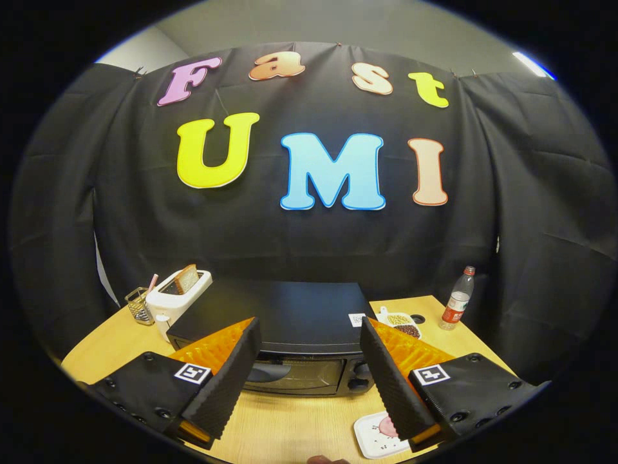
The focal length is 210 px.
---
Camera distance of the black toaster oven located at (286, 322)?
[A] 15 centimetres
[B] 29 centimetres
B
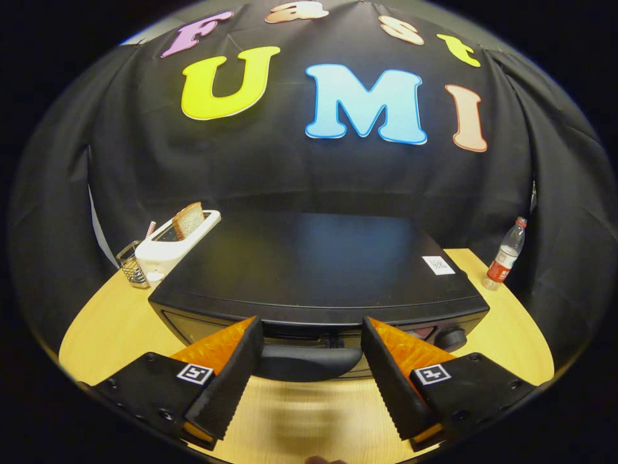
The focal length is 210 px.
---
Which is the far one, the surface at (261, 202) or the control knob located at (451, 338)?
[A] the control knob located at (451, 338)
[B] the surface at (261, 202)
B
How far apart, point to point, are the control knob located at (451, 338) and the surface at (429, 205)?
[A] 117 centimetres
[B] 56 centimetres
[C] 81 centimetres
B
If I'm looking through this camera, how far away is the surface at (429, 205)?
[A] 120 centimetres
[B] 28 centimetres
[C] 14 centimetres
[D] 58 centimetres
D
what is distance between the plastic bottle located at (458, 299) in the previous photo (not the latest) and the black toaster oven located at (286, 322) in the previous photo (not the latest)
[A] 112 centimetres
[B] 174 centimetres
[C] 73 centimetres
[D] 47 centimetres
D
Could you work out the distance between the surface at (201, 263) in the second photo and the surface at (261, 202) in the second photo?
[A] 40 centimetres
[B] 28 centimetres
A
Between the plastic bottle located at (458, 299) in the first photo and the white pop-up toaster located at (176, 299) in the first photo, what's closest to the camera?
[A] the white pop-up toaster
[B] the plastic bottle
A
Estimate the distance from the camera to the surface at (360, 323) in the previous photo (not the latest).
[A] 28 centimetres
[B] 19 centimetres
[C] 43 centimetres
A
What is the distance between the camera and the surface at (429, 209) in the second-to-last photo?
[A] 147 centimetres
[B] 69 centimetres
B
